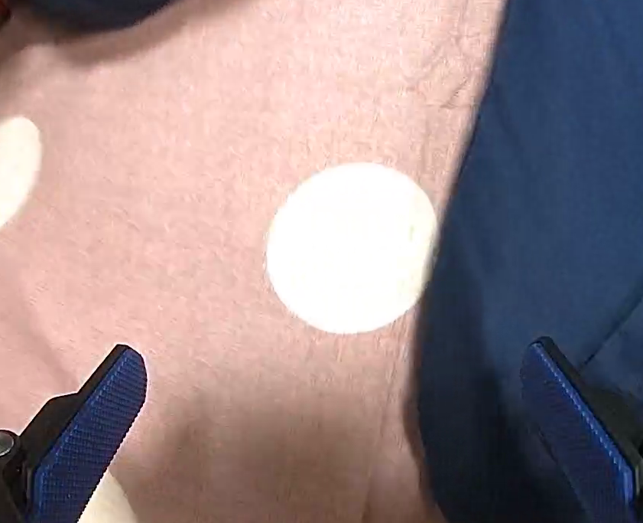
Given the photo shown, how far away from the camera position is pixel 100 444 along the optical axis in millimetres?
88

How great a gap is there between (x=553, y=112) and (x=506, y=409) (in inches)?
3.94

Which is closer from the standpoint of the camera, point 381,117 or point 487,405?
point 487,405

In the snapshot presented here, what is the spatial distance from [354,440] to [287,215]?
0.09 meters

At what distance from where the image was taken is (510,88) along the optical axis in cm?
14.5

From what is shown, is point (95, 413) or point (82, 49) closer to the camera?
point (95, 413)

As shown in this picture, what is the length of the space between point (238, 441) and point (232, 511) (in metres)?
0.03

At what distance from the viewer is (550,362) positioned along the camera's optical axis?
9.6 centimetres

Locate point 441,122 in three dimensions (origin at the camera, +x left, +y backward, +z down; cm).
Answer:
(-4.9, -17.9, -5.6)

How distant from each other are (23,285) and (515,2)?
248 mm

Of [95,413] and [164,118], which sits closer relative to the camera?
[95,413]

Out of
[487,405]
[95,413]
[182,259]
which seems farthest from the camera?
[182,259]

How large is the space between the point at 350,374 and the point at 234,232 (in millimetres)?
70

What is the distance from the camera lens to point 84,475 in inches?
3.09

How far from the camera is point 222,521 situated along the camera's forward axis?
160 mm

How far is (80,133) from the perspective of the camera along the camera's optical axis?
0.637 ft

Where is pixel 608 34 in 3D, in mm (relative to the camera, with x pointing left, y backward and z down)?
(-114, -141, -86)

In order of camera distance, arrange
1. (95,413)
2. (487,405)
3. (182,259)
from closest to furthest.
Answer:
1. (95,413)
2. (487,405)
3. (182,259)

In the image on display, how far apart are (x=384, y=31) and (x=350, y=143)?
0.06m

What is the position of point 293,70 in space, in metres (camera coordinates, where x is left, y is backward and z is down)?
(0.013, -0.188, -0.081)

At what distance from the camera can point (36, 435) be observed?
7.3 centimetres

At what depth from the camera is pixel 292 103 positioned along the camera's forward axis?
186mm

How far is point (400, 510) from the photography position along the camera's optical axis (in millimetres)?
156
